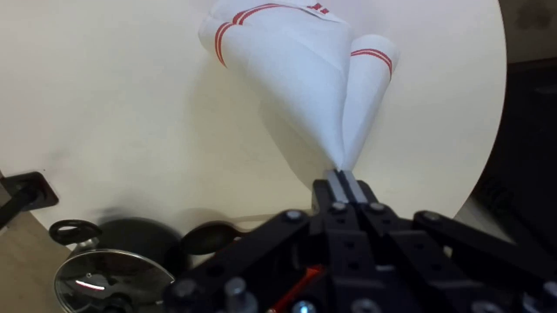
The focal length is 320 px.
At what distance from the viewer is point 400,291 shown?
8.8 centimetres

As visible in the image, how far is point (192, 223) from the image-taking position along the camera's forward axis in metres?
0.67

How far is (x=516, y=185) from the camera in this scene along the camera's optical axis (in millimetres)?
967

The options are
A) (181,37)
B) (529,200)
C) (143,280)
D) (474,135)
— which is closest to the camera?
(181,37)

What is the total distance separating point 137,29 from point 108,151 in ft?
0.75

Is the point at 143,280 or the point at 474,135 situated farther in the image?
the point at 143,280

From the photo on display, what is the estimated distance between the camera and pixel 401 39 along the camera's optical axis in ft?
1.60

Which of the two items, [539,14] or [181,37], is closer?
[181,37]

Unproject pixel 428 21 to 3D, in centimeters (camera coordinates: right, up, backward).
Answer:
(22.3, 20.3, -47.6)

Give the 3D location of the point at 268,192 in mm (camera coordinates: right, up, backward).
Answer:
(-21, -68, -623)

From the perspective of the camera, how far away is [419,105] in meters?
0.54

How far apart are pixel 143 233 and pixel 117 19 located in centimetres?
38.3

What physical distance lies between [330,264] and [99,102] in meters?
0.56

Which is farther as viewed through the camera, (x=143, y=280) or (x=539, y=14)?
(x=539, y=14)

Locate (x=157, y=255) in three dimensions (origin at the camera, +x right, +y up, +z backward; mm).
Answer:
(-228, -185, -599)

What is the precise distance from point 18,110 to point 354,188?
629 millimetres

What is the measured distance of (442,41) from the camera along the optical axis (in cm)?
49.0

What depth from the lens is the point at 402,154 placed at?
583mm

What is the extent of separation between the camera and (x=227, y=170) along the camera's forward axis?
0.60 meters

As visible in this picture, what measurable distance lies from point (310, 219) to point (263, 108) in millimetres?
429

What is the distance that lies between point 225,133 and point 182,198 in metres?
0.17

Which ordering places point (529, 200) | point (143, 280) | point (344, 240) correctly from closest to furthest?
1. point (344, 240)
2. point (143, 280)
3. point (529, 200)

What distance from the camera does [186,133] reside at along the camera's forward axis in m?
0.56
